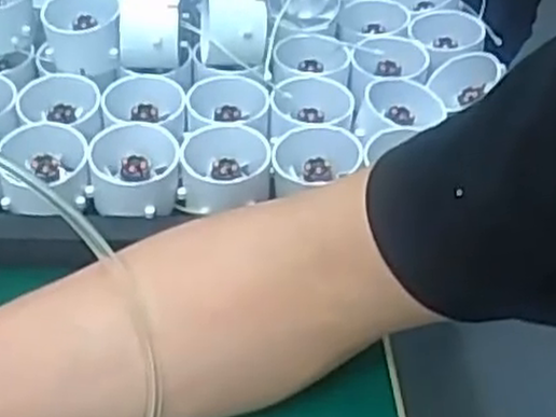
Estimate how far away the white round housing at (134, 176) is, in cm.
47.6
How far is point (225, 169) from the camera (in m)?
0.456
